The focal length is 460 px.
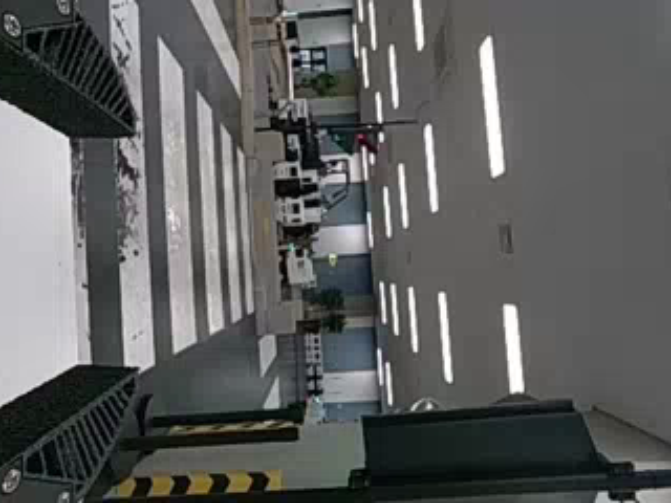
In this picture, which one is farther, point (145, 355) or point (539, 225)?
point (539, 225)

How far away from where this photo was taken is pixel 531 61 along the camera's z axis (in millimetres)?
3463

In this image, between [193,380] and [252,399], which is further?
[252,399]

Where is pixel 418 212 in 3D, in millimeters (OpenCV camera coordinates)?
(1378, -655, 7807)

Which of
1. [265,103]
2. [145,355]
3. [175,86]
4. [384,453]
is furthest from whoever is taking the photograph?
[265,103]

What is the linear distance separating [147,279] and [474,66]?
3810 millimetres

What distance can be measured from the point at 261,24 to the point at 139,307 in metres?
5.858

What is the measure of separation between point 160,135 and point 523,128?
276.3 centimetres

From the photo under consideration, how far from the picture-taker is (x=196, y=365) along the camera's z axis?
11.645 ft

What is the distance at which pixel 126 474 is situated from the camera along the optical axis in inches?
85.36

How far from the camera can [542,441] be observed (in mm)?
1513

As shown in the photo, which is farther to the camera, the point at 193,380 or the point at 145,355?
the point at 193,380

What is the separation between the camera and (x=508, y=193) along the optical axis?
13.339ft

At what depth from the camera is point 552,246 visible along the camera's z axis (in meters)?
3.371

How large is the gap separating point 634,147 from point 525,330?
1908 mm

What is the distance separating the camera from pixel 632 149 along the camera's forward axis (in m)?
2.448

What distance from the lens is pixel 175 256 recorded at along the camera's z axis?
3214 mm

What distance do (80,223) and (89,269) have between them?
21.6 cm

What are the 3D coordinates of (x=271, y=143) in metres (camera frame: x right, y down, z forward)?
(-0.980, -1.639, 6.853)

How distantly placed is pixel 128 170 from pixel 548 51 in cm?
288.5

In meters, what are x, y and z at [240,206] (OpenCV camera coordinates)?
(-1.252, -0.588, 5.869)

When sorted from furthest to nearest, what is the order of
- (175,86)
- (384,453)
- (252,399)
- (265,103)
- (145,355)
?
1. (265,103)
2. (252,399)
3. (175,86)
4. (145,355)
5. (384,453)

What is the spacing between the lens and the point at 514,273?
4.043 meters
